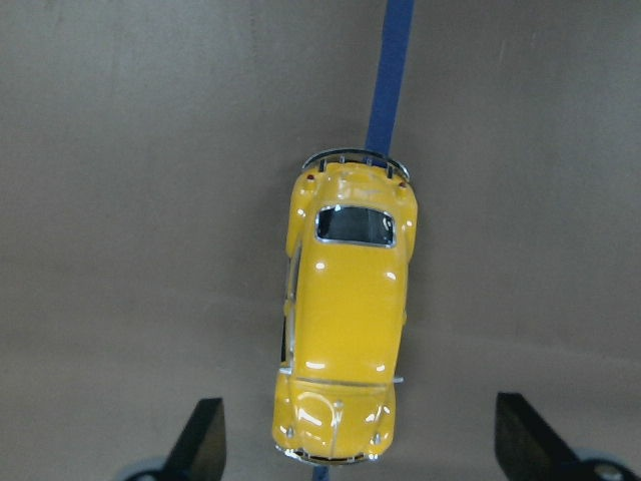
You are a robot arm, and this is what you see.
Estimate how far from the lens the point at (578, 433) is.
20.3 cm, roughly.
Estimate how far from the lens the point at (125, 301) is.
19.4 cm, roughly.
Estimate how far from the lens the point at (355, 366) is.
16.2 cm, roughly.
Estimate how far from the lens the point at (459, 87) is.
18.6 cm, roughly.
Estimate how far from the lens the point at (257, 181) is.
18.9 cm, roughly.
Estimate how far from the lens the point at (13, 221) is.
19.0 cm, roughly.
